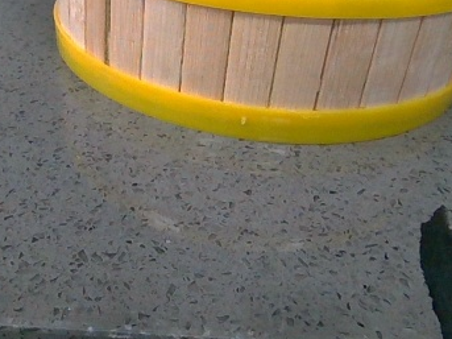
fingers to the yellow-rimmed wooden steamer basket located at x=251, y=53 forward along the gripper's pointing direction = 10.6cm.
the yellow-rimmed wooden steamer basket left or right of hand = Right.
